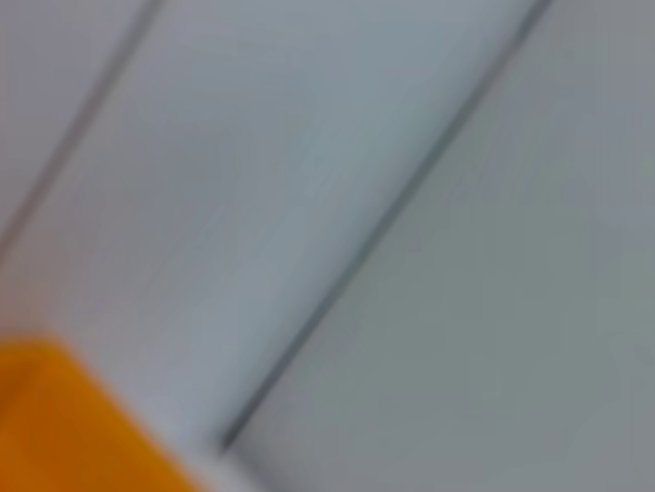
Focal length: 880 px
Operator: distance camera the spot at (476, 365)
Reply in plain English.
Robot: The depth of the spot at (476, 365) is 844 millimeters.
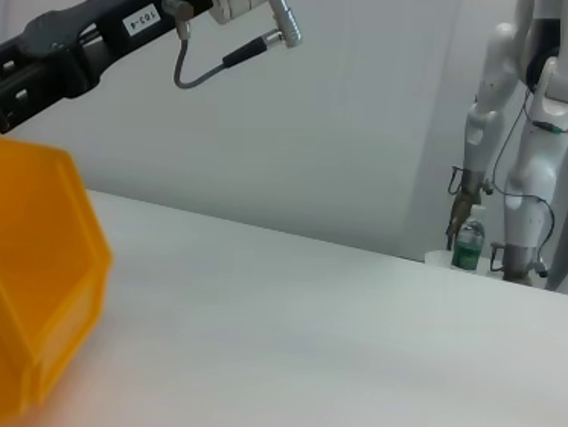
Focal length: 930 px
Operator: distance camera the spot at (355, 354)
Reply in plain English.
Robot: The depth of the spot at (355, 354) is 620 millimeters.
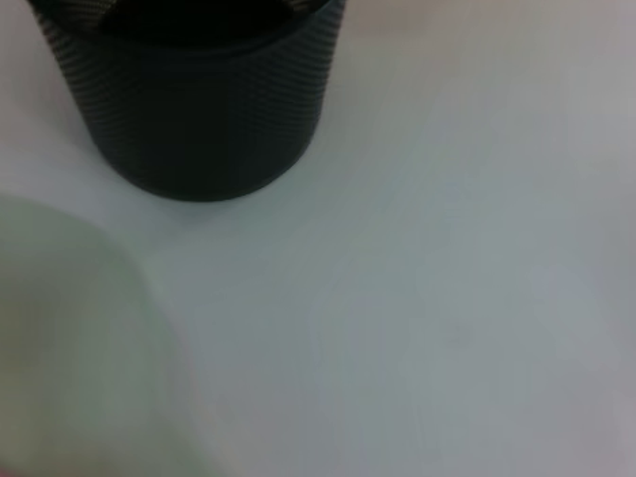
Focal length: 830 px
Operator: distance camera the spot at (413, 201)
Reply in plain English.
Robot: The depth of the spot at (413, 201) is 268 millimeters.
